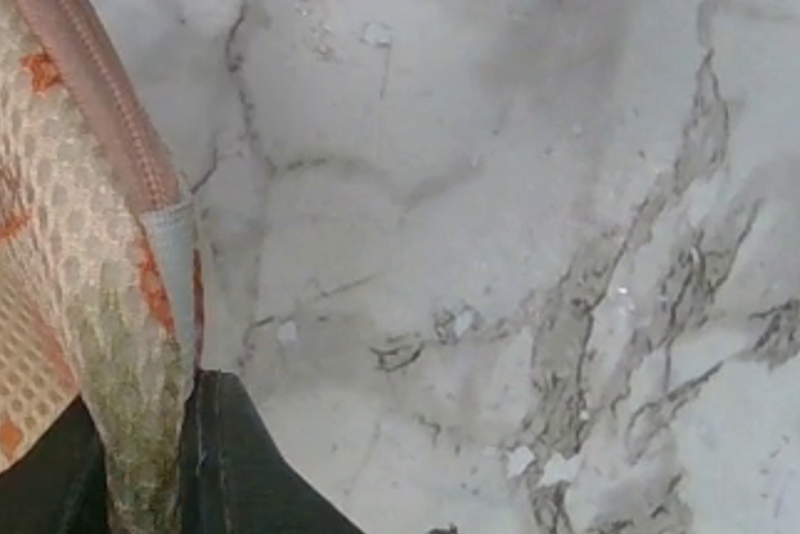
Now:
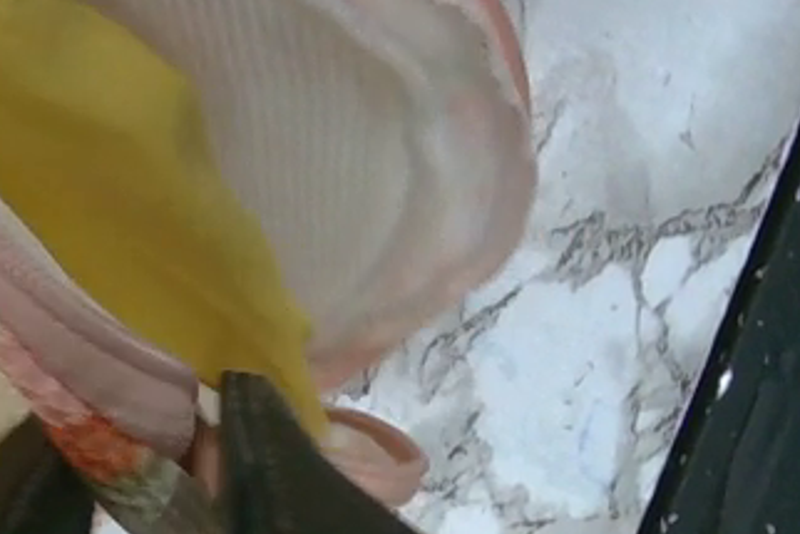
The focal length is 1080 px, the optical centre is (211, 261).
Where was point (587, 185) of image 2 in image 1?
[784, 275]
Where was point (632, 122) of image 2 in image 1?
out of view
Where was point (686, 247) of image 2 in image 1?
out of view
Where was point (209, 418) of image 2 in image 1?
moved
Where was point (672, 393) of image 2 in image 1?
out of view
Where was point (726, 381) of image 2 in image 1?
out of view
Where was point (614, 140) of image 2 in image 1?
out of view
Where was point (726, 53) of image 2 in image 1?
out of view
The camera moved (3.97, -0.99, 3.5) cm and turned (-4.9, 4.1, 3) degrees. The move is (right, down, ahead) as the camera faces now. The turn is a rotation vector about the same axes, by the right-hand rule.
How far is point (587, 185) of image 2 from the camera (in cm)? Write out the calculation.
In image 1: (784, 275)
Lens distortion: small
Without the rotation = (784, 275) rotated by (4.9, -4.1, -3) degrees = (688, 156)
Disparity in x = 688 - 587 = 101 px
Pixels from centre = 688 - 211 = 477 px
Depth = (focal length * move right - pixels from centre * move ahead) / disparity = (1080 * 3.97 - 477 * 3.5) / 101 = (4287.6 - 1669.5) / 101 = 2618.1 / 101 = 25.9 cm
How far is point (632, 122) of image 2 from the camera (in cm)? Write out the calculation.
In image 1: out of view, so can't triangulate
Estimated depth: about 25.1 cm
